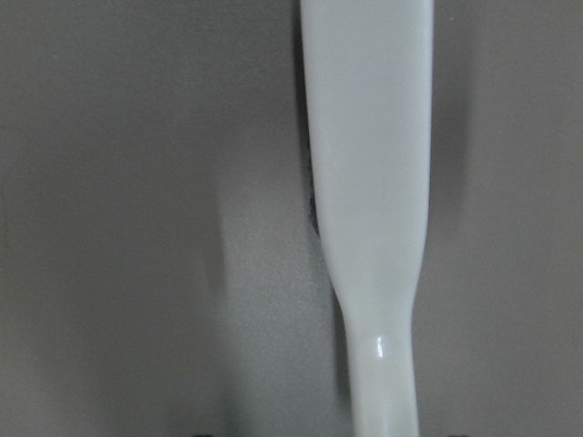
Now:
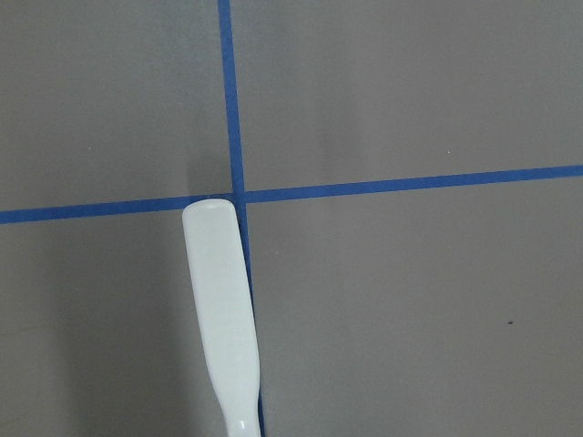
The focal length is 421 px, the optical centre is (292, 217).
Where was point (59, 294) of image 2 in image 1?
[24, 70]
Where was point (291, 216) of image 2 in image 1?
out of view
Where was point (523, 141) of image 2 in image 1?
out of view
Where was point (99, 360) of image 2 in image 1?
[106, 200]
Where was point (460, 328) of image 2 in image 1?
out of view
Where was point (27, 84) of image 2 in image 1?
out of view
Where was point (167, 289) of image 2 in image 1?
[227, 80]
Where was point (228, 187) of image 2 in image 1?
out of view
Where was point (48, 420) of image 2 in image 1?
[28, 287]
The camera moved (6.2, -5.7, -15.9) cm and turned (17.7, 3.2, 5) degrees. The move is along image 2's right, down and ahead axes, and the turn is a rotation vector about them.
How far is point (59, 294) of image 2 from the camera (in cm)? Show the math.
Match in image 1: (24, 70)
Lens distortion: small
Without the rotation = (24, 70) rotated by (-17.7, -3.2, -5) degrees = (-2, 227)
Shift in y = 227 - 294 = -67 px
Pixels from centre = 227 - 217 = 10 px
Depth = (focal length × move down - pixels from centre × move ahead) / shift = (421 × (-5.7) - 10 × (-15.9)) / (-67) = (-2399.7 - (-159)) / (-67) = -2240.7 / (-67) = 33.4 cm
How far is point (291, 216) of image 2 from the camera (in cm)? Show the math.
Match in image 1: out of view, so can't triangulate
Depth by eye ≈ 35.4 cm
